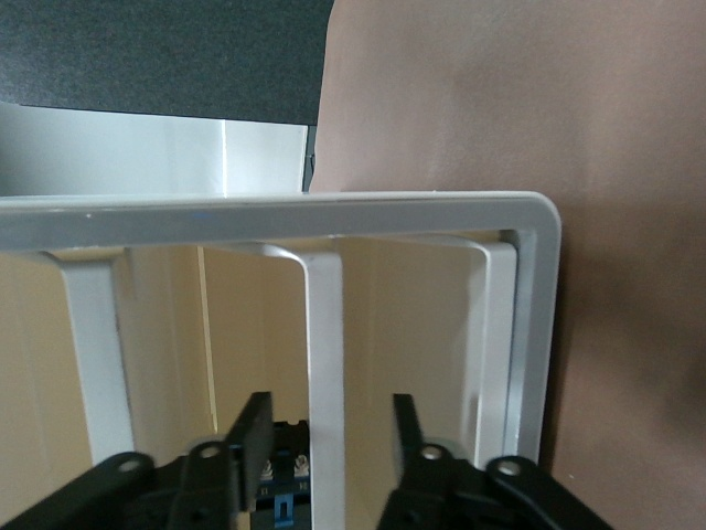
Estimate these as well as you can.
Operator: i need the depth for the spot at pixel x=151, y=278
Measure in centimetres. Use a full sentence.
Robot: The camera sees the spot at pixel x=151, y=278 at a depth of 17.6cm.
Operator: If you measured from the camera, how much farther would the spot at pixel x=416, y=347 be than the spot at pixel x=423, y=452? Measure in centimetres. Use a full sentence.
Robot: The depth of the spot at pixel x=416, y=347 exceeds that of the spot at pixel x=423, y=452 by 11.4cm.
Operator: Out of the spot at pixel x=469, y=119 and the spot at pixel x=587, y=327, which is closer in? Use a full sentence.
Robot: Weighing the spot at pixel x=469, y=119 against the spot at pixel x=587, y=327 for camera distance, the nearer is the spot at pixel x=587, y=327.
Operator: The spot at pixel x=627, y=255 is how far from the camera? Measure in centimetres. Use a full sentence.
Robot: The spot at pixel x=627, y=255 sits 13.7cm from the camera.
